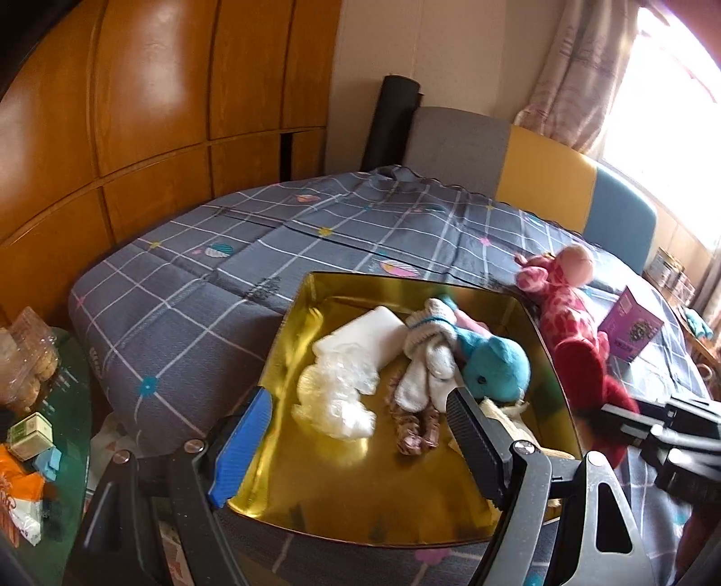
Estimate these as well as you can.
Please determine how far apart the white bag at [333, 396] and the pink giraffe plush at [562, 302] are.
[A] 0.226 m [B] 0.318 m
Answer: [B] 0.318 m
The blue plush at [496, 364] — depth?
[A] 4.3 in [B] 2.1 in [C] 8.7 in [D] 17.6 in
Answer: [C] 8.7 in
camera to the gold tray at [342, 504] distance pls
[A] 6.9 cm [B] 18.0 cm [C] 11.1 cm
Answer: [B] 18.0 cm
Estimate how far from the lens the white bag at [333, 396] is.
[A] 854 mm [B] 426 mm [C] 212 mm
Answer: [C] 212 mm
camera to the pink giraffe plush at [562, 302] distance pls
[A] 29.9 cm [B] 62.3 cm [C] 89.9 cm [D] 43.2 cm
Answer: [A] 29.9 cm
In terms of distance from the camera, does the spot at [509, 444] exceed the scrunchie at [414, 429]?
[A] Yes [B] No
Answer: [B] No
